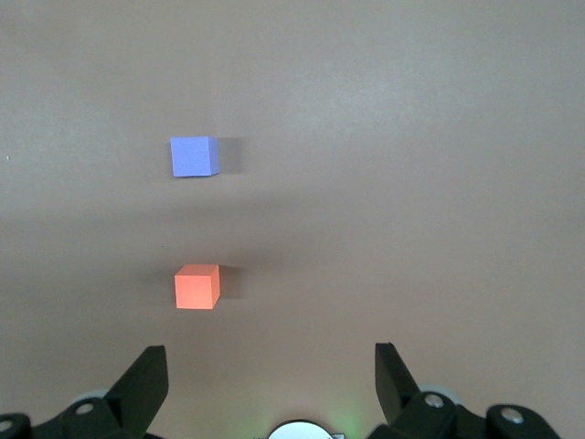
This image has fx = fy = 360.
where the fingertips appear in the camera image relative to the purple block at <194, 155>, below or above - Below
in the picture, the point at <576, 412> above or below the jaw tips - Below
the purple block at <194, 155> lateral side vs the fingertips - Left
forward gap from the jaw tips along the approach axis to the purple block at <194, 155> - 15.7 in
